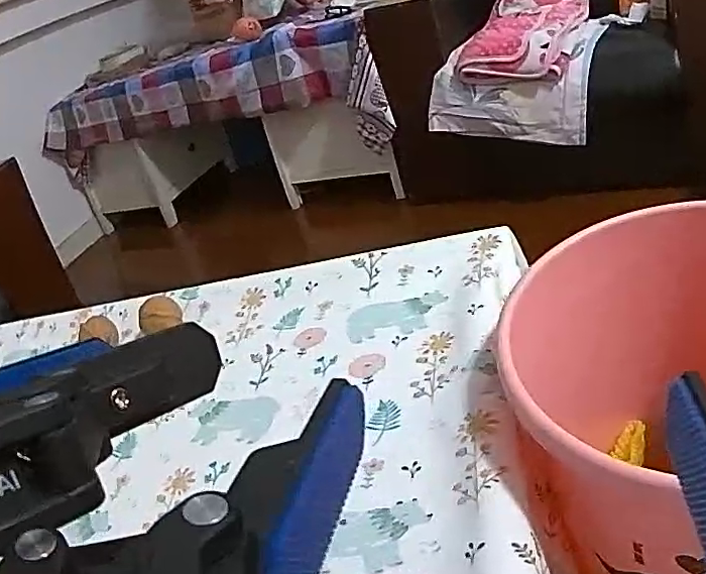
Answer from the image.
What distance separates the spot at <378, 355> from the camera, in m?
0.375 metres
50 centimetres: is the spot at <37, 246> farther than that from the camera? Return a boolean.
True
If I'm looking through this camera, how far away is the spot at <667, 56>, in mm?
1158 millimetres
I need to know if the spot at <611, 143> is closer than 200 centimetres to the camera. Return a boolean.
True
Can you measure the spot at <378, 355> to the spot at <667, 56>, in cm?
115.4 centimetres
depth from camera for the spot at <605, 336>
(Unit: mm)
356 millimetres
